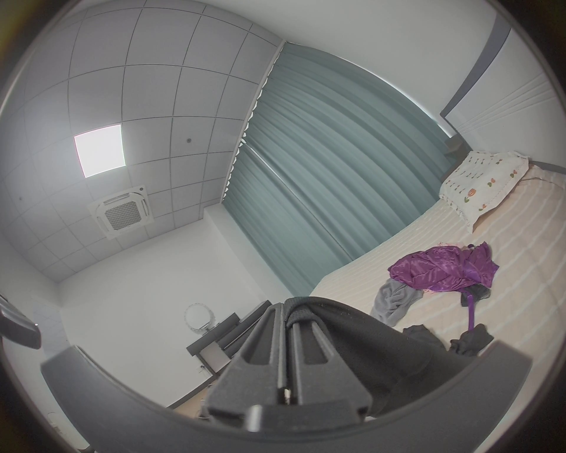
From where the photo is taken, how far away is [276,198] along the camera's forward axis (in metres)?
2.343

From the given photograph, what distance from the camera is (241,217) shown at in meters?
3.159

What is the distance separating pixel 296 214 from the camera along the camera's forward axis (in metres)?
2.217

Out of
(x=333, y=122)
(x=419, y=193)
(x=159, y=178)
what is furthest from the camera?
(x=159, y=178)

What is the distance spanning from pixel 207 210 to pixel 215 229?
1.573ft

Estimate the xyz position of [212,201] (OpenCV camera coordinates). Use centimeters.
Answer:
(-158.7, -56.5, 326.6)

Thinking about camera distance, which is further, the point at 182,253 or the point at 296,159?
the point at 182,253

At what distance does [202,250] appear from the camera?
119.53 inches

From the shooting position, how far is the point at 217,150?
7.380ft

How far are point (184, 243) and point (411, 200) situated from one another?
150.90 inches

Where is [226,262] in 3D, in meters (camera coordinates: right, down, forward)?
(-1.205, 0.758, 3.115)

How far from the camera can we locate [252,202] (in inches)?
108.43

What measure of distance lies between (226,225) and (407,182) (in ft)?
10.491

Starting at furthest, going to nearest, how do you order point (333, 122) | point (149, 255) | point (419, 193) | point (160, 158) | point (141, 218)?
point (149, 255), point (141, 218), point (160, 158), point (333, 122), point (419, 193)

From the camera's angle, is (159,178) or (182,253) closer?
(159,178)

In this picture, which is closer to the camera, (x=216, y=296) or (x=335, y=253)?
(x=335, y=253)

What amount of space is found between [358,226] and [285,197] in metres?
1.092

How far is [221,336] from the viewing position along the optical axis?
2.065 meters

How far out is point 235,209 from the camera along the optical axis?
3206 millimetres

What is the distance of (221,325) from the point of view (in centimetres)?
214.0

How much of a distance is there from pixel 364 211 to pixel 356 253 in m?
0.562

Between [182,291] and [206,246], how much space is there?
1075mm

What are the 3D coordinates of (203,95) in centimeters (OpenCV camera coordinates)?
(-96.2, -159.9, 137.4)
